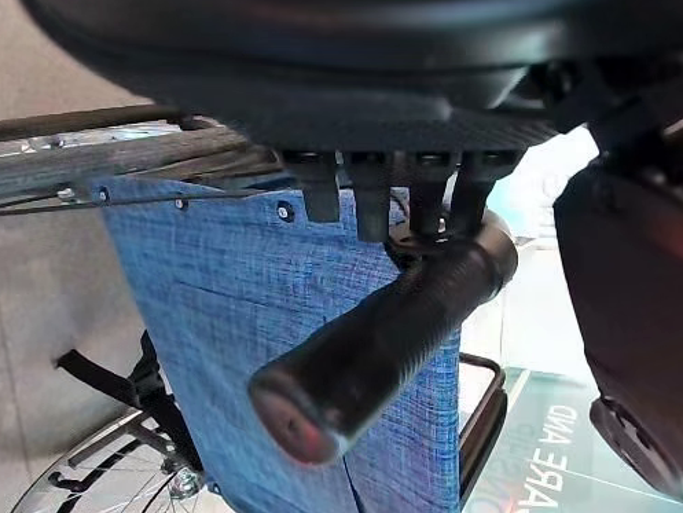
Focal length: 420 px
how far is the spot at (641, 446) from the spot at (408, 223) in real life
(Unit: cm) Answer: 9.5
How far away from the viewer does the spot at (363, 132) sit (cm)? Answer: 7.4
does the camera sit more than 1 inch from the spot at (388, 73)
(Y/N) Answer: Y
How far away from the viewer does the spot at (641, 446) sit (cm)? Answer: 6.7
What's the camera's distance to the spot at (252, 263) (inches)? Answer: 13.0
